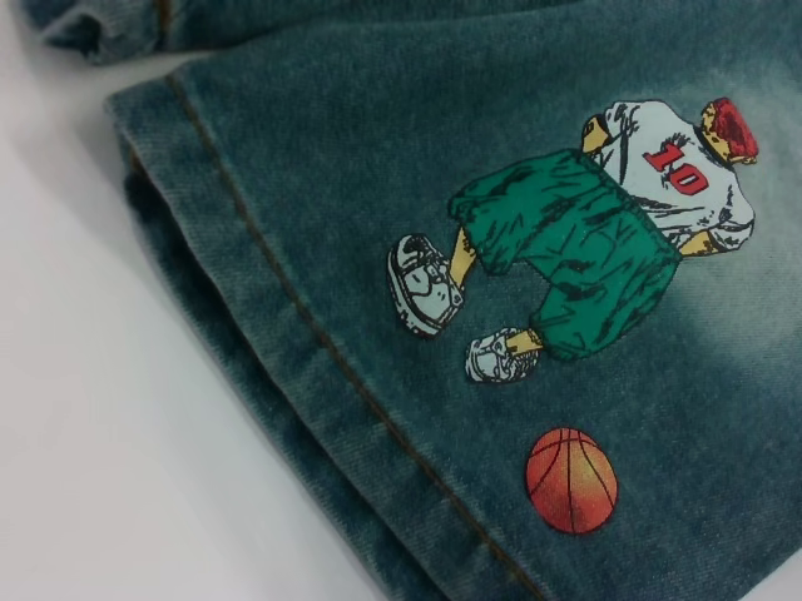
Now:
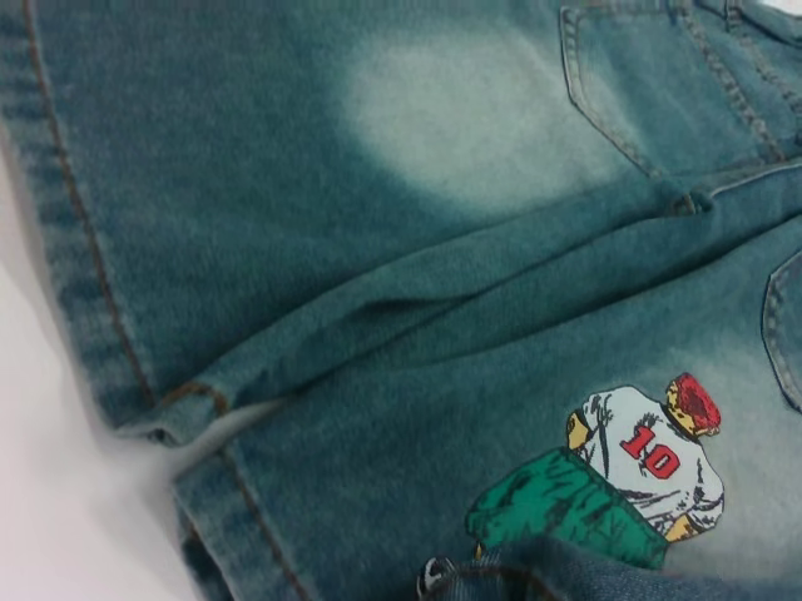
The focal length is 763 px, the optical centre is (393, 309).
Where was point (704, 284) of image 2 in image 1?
out of view
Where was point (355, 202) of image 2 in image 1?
out of view
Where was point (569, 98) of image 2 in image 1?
out of view
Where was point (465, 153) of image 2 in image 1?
out of view
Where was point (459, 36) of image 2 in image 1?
out of view
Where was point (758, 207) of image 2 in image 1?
out of view
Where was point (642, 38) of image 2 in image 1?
out of view
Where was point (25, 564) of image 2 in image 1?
out of view
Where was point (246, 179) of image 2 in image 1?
out of view
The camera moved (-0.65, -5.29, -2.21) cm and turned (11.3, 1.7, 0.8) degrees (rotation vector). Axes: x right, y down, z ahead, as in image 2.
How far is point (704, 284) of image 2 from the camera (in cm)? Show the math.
In image 1: out of view, so can't triangulate
Estimated depth ≈ 32.1 cm
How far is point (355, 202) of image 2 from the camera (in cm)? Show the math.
In image 1: out of view, so can't triangulate
Estimated depth ≈ 28.1 cm
